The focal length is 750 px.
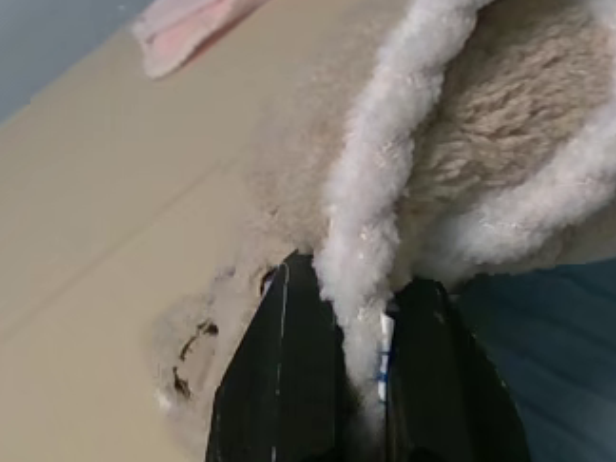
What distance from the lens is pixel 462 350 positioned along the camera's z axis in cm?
9.7

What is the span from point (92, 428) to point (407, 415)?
0.278 meters

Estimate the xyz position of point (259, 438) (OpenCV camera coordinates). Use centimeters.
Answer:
(-0.5, 2.2, 8.3)

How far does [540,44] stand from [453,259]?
3.6 centimetres

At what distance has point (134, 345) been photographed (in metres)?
0.368

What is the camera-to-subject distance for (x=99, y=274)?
46.0cm

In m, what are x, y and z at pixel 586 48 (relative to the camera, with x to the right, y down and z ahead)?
(0.043, -0.028, 0.117)

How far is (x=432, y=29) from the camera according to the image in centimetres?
10.7

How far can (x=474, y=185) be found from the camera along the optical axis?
0.380 ft

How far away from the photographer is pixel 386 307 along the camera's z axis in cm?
10.3

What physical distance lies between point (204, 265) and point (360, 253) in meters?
0.293

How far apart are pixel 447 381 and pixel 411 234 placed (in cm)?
3.0

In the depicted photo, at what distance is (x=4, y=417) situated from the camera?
15.28 inches

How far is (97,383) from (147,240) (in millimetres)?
119

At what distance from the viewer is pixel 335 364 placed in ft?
0.304

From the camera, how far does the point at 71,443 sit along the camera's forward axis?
332 mm

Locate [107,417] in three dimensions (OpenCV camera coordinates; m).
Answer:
(-0.089, 0.082, 0.331)
